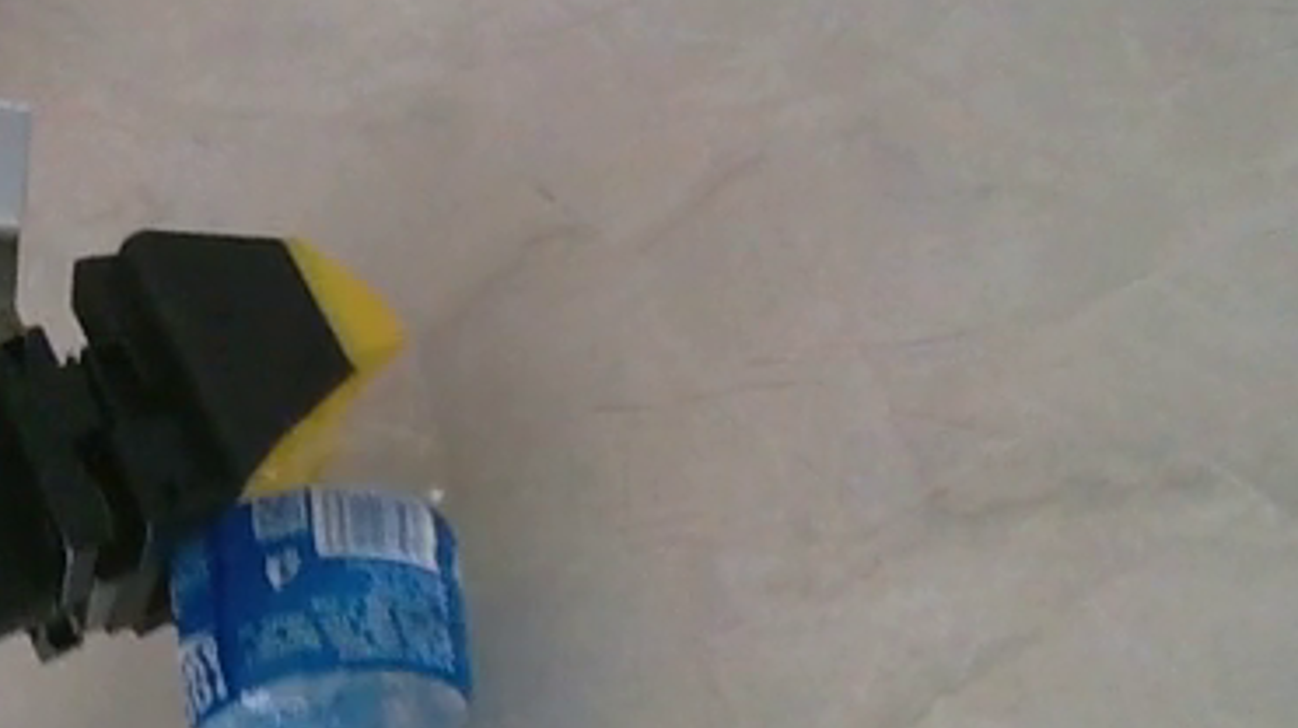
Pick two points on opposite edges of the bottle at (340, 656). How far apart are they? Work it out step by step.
Actual size ~ 6.2 cm
Edge pixels: (182, 678), (467, 640)
Apparent size = sqrt((467 - 182)**2 + (678 - 640)**2) = 288 px
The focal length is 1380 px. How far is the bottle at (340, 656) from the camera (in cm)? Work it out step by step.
Distance = focal length * actual size / apparent size = 1380 * 6.2 / 288 = 29.7 cm
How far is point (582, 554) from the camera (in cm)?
34.0
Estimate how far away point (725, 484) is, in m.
0.320
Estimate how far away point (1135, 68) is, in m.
0.289
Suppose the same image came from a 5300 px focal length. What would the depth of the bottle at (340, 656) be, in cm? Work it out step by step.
Distance = focal length * actual size / apparent size = 5300 * 6.2 / 288 = 114.1 cm
